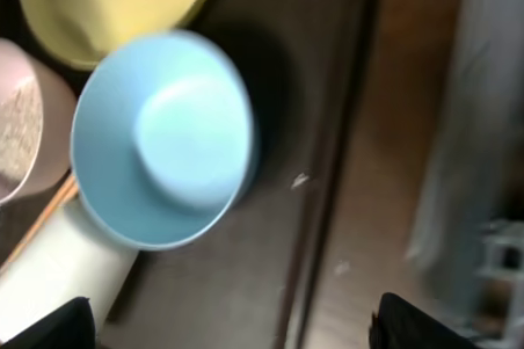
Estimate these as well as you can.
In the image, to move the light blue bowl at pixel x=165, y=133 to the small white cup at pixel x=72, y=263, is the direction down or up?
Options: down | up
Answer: down
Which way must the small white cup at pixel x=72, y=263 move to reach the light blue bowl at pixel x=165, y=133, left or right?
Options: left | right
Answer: right
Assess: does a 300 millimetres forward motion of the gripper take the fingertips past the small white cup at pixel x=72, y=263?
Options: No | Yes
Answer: Yes
